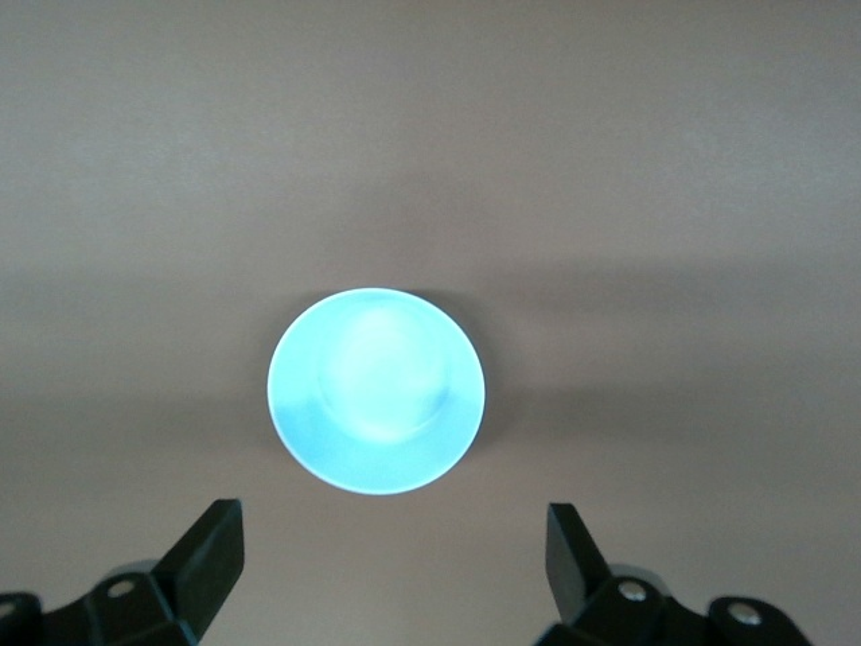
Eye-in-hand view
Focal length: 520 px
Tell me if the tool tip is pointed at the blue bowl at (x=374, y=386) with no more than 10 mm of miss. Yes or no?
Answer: no
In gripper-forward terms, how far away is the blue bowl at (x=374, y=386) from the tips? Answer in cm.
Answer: I'd say 16.4 cm.
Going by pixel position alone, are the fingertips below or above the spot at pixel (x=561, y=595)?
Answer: The fingertips appear above the spot at pixel (x=561, y=595) in the image.
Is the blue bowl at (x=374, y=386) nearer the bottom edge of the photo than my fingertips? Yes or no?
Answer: No.
